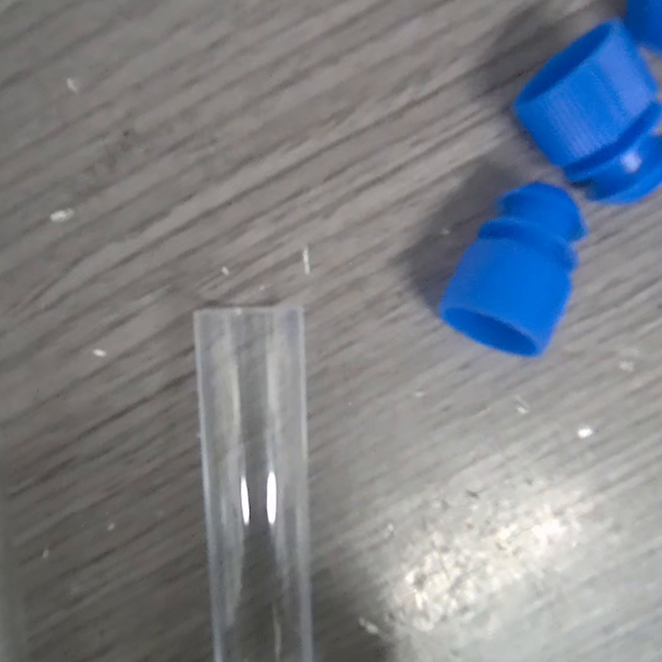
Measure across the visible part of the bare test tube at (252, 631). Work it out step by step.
Actual span ≈ 1.6 cm
Opposite edges: (213, 634), (311, 628)
Apparent span = √((311 − 213)² + (634 − 628)²) = 98 px
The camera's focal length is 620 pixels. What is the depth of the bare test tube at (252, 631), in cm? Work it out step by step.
Depth = focal length × actual span / apparent span = 620 × 1.6 / 98 = 10.1 cm
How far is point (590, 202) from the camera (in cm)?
9.4
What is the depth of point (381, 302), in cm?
9.4
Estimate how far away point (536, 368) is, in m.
0.097
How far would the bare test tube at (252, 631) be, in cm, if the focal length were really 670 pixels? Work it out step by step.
Depth = focal length × actual span / apparent span = 670 × 1.6 / 98 = 10.9 cm
